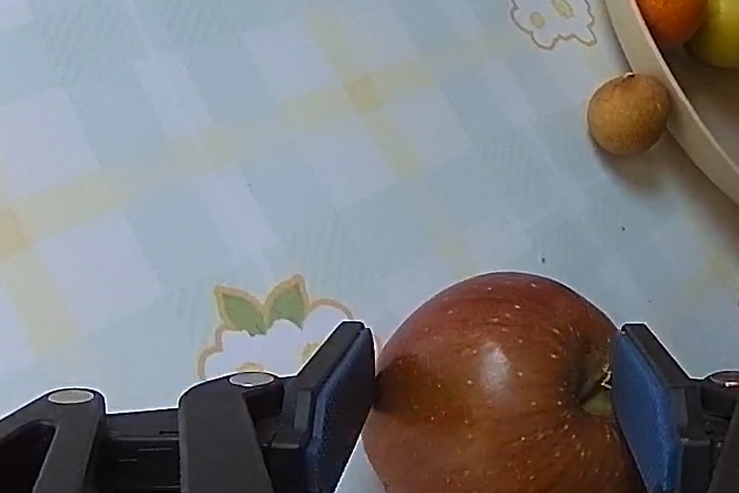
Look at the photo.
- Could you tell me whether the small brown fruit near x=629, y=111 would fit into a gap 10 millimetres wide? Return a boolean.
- false
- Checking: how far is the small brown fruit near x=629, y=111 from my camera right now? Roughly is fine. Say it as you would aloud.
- two hundred sixty-nine millimetres
